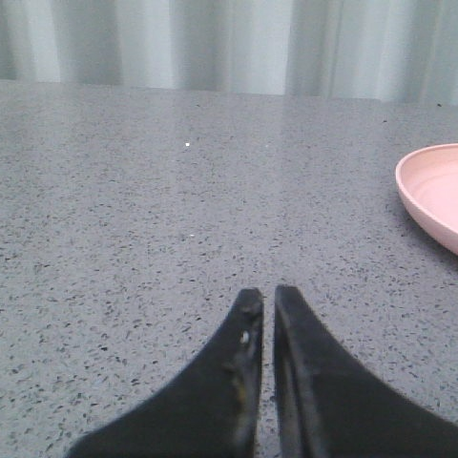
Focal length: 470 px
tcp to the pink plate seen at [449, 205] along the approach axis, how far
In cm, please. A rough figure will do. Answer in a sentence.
Along where the gripper points, the separation between its tips and the pink plate seen at [449, 205] is 22 centimetres.
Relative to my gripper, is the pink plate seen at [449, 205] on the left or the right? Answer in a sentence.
Relative to the end effector, the pink plate seen at [449, 205] falls on the right.
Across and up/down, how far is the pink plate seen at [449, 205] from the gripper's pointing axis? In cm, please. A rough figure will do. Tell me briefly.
The gripper should go 13 centimetres right and 4 centimetres down.
